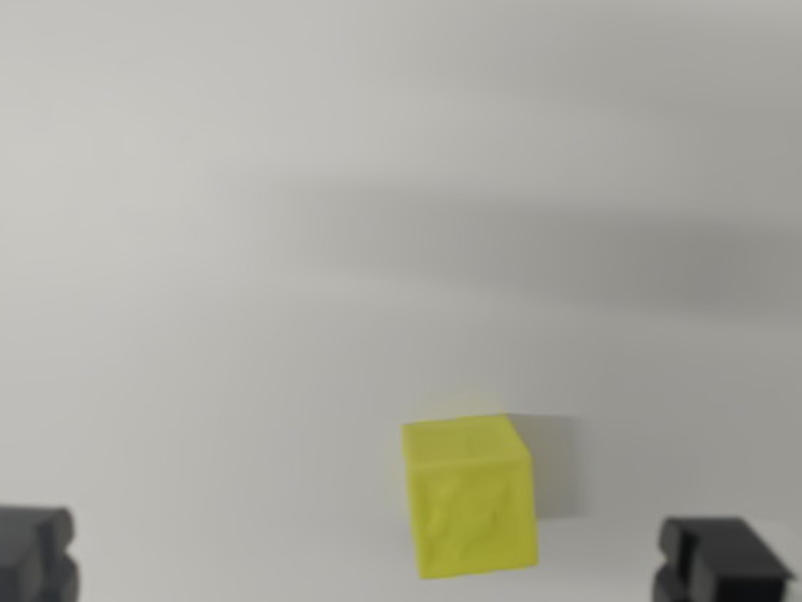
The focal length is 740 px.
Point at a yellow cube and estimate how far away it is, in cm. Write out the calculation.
Pixel: (470, 473)
Opposite edges: (463, 417), (480, 572)
Size in pixels = sqrt((480 - 463)^2 + (572 - 417)^2) = 156 px
Actual size ≈ 7.2 cm
Depth = focal length * actual size / size in pixels = 740 * 7.2 / 156 = 34.2 cm
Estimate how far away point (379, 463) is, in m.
0.373
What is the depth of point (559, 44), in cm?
33.1
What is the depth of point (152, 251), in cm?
34.7
